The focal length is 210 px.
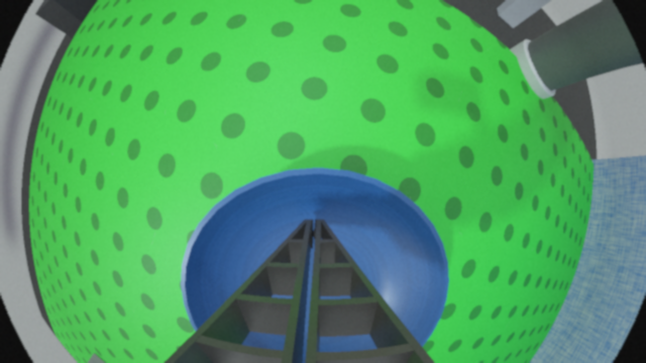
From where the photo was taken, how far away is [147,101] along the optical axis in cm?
13.9

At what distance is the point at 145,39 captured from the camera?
137 millimetres

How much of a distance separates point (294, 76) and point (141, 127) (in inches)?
5.74

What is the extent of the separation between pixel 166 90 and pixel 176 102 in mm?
21

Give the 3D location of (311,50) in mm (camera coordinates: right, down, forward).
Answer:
(-9, -106, 149)

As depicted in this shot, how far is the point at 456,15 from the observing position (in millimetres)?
161

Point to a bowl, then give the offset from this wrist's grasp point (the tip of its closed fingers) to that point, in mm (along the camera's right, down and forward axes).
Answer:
(355, 219), offset (27, -3, 9)

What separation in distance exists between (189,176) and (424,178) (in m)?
0.184

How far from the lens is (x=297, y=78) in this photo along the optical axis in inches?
5.84

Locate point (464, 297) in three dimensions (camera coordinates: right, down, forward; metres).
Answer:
(0.143, 0.118, 0.158)

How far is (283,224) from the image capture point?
0.137 m

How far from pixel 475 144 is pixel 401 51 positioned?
108 mm

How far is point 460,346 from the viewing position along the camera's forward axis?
0.521 ft

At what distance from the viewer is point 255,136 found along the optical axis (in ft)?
0.480

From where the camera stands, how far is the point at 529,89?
16.9 centimetres
